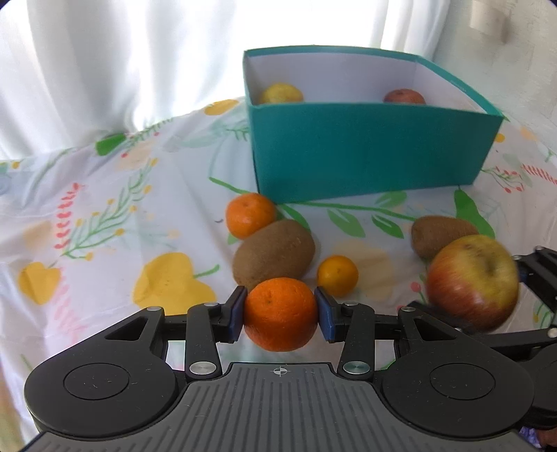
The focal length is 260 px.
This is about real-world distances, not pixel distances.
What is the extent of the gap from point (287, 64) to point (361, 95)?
0.13 m

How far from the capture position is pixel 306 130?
0.19 metres

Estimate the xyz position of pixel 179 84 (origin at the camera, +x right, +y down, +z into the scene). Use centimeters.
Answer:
(-15.9, -23.4, 35.0)

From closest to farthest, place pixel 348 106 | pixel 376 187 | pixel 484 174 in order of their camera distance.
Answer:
pixel 348 106 → pixel 376 187 → pixel 484 174

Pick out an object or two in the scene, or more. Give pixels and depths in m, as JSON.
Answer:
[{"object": "teal box", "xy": [366, 153], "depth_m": 0.214}, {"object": "red fruit", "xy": [404, 96], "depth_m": 0.311}, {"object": "orange mandarin", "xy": [280, 315], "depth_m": 0.114}, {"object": "floral tablecloth", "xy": [104, 209], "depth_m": 0.267}, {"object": "small orange-yellow fruit", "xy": [337, 275], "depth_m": 0.181}, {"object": "yellow fruit", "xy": [281, 94], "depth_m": 0.314}]

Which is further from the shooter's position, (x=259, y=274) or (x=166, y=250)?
(x=166, y=250)

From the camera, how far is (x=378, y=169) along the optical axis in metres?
0.23

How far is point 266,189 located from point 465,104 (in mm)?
291

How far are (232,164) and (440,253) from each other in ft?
0.79

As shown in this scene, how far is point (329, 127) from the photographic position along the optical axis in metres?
0.19

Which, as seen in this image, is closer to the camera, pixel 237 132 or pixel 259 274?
pixel 259 274

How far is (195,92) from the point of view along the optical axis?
37.8 centimetres

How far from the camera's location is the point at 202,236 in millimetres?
235

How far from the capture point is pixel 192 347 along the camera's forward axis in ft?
0.23

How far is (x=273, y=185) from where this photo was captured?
23.4 centimetres

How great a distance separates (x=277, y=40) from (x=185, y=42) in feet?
0.53

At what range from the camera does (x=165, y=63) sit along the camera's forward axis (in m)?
0.30

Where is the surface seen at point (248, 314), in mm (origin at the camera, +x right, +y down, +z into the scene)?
(-14, 41, 119)
